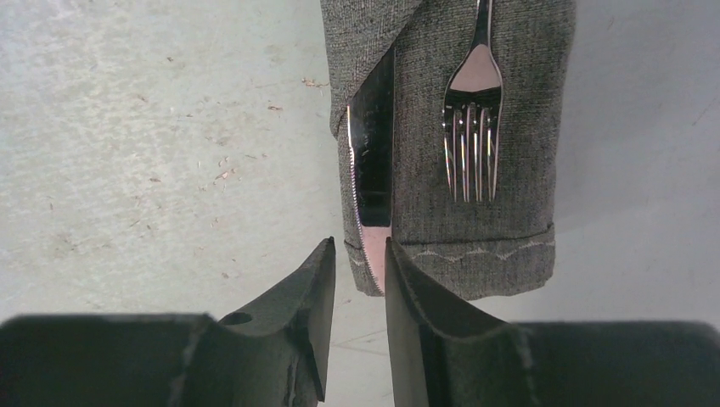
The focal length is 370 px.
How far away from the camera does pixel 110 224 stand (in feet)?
0.55

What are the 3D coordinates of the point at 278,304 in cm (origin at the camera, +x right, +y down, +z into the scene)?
(-1.9, 2.2, 8.1)

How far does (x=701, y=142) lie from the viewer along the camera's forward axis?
0.635ft

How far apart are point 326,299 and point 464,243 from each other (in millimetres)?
83

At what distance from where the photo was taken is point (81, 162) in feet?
0.50

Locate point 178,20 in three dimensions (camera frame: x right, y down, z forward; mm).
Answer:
(-67, -67, 132)

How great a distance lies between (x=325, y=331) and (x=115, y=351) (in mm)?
79

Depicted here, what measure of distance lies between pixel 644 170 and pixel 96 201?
0.28 metres

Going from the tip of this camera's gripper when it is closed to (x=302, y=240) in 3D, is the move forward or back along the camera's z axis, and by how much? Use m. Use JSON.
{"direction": "forward", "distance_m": 0.037}

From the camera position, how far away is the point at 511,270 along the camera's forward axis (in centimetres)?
16.4

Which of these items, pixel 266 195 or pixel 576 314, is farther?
pixel 576 314

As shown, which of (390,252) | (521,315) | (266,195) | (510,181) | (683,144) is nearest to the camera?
(390,252)

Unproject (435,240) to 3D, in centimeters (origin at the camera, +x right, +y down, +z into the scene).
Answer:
(3.3, 1.7, 16.8)

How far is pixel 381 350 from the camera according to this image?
0.785 ft

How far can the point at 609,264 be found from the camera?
0.754ft

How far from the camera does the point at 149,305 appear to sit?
193mm

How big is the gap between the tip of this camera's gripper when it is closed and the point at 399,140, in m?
0.05

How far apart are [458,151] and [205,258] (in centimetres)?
13.3

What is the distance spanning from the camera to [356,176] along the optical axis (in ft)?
0.51

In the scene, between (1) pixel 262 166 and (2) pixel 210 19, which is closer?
(2) pixel 210 19

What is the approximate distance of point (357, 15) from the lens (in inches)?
4.60

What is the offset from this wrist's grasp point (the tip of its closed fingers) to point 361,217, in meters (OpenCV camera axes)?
(0.001, -0.011, 0.015)

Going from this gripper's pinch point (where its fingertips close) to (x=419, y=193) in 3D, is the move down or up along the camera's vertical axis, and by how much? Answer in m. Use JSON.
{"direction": "up", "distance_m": 0.021}

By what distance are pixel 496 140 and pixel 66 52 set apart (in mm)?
163

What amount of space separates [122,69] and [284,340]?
0.444 ft

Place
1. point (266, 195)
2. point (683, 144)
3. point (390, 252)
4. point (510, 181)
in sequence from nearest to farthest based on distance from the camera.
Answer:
point (390, 252) < point (510, 181) < point (266, 195) < point (683, 144)

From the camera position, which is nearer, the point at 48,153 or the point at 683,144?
the point at 48,153
